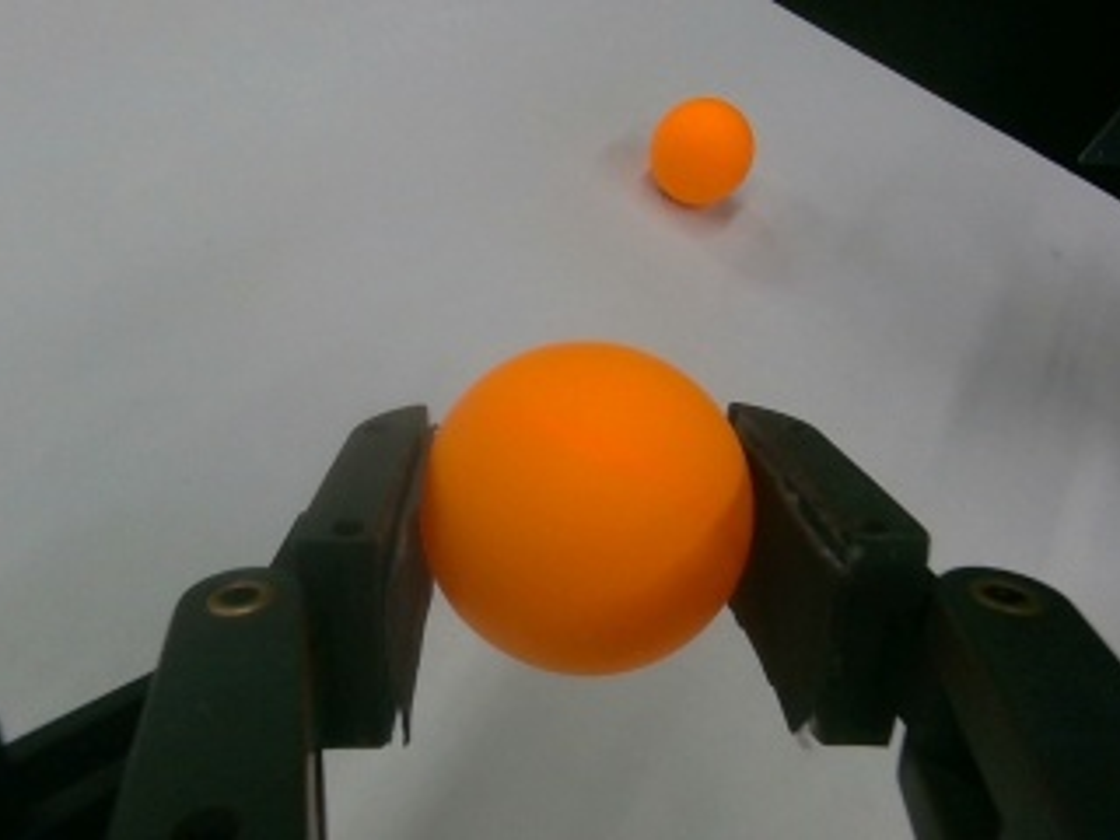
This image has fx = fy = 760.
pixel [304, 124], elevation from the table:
0.0 inches
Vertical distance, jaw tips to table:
3.5 inches
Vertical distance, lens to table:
7.2 inches
